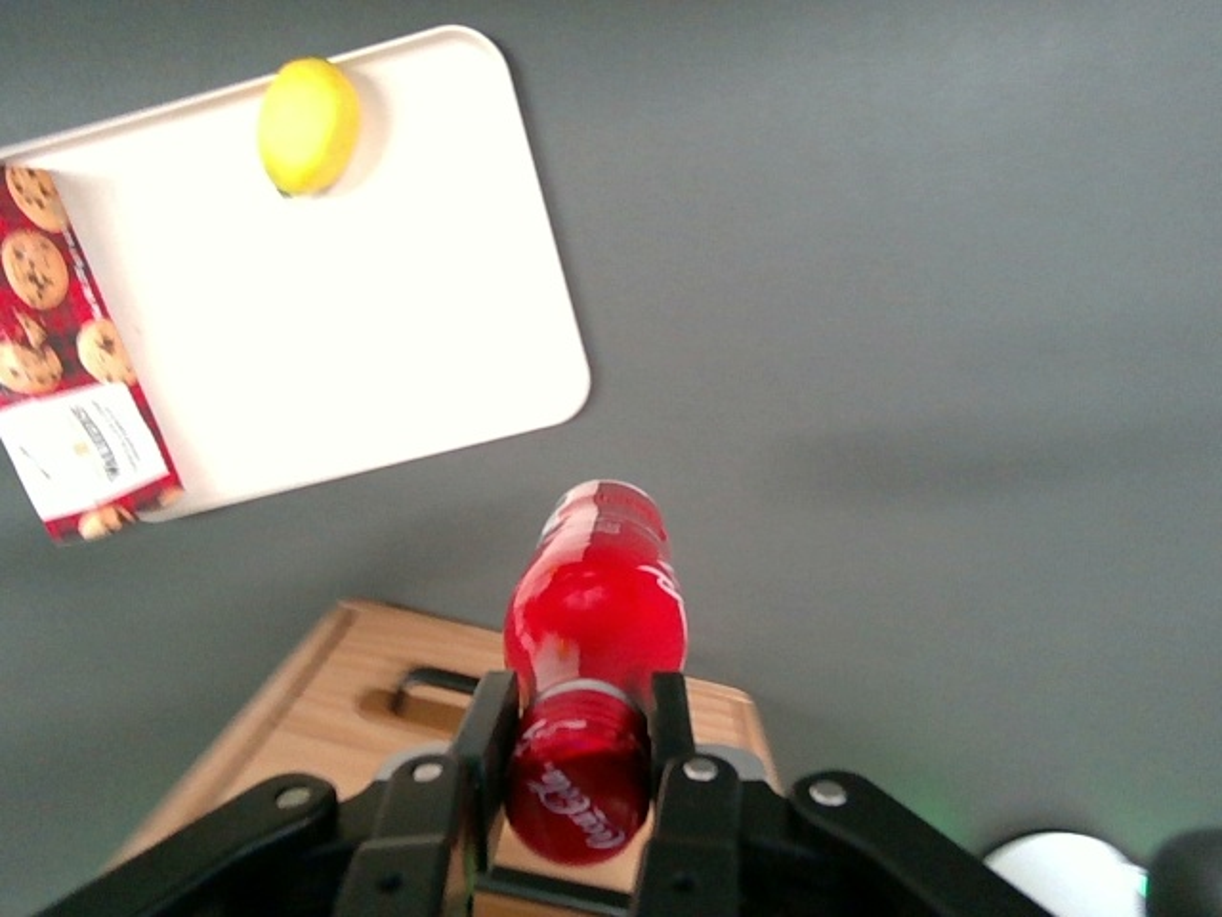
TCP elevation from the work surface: 390 millimetres
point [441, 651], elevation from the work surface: 58 millimetres
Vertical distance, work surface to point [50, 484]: 56 millimetres
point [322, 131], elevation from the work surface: 53 millimetres
